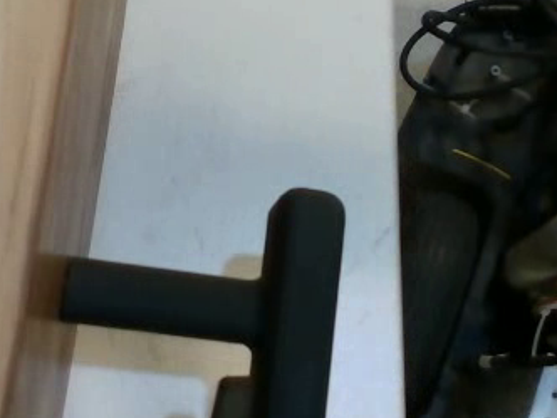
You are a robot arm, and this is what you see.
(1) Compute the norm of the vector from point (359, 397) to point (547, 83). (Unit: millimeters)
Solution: ~477 mm
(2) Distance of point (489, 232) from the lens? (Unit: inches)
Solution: ~25.9 in
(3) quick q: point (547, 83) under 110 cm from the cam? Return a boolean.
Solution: true
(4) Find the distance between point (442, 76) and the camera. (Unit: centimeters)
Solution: ~71.9 cm
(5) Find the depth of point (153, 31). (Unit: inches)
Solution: ~11.1 in
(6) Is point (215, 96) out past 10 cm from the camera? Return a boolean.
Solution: true
